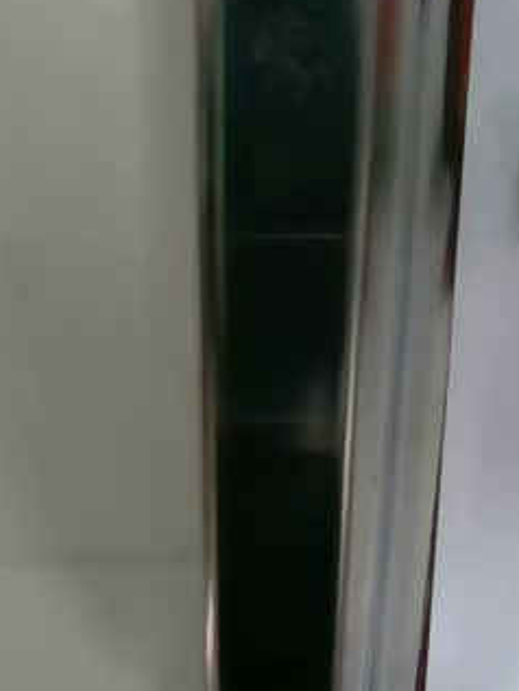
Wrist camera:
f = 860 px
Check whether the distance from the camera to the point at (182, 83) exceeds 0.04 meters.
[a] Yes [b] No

a

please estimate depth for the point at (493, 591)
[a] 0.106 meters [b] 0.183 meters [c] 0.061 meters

a

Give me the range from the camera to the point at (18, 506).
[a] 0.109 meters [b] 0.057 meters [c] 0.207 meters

a

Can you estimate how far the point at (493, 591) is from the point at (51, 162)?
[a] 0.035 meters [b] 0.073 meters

b

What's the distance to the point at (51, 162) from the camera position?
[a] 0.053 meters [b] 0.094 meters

b

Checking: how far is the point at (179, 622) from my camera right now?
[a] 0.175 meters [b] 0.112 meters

b

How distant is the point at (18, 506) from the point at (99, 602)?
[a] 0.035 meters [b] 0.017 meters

b

